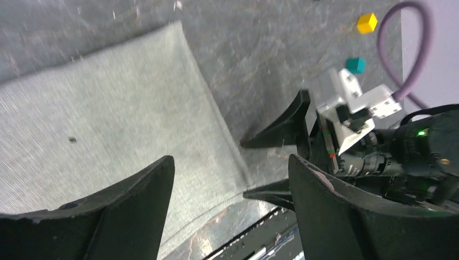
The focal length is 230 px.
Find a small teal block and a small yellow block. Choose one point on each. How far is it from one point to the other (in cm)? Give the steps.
Small teal block: at (356, 62), depth ≈ 45.8 cm
Small yellow block: at (367, 21), depth ≈ 46.2 cm
Offset in the image plane ≈ 8.6 cm
Depth offset = 46.2 - 45.8 = 0.4 cm
Distance = √(offset in the image plane² + depth offset²) = √(8.6² + 0.4²) = 8.6 cm
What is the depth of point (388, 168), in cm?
25.0
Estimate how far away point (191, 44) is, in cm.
28.9
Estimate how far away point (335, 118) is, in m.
0.203
